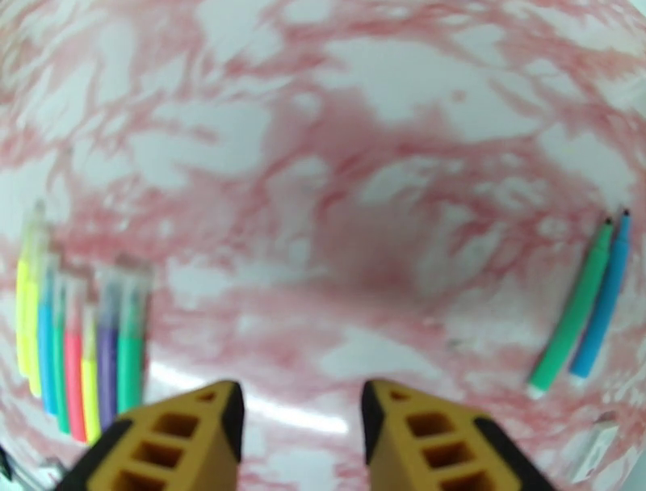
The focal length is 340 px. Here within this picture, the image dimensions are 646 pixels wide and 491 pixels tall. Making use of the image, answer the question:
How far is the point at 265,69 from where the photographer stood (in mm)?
171

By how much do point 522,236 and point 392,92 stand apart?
10.8cm

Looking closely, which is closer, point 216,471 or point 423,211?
point 216,471

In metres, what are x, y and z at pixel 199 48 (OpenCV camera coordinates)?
(-0.065, -0.112, 0.175)

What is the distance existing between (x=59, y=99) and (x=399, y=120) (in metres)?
0.240

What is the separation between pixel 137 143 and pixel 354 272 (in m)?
0.144

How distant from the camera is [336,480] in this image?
16.3 cm

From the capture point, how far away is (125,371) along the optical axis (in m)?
0.161

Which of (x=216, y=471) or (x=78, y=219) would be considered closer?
(x=216, y=471)

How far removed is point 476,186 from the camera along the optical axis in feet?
0.528

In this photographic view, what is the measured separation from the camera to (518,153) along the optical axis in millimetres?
159

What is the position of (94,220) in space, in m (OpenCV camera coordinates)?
(-0.132, -0.008, 0.178)

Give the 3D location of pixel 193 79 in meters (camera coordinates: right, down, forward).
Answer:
(-0.066, -0.090, 0.175)

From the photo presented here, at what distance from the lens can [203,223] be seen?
17.2 centimetres

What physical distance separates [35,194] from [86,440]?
184 millimetres

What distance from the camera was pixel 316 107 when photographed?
0.169 metres

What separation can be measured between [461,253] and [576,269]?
0.292ft

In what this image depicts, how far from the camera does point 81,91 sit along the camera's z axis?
18.3 cm

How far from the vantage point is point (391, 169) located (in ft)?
0.541

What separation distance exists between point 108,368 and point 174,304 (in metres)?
0.062
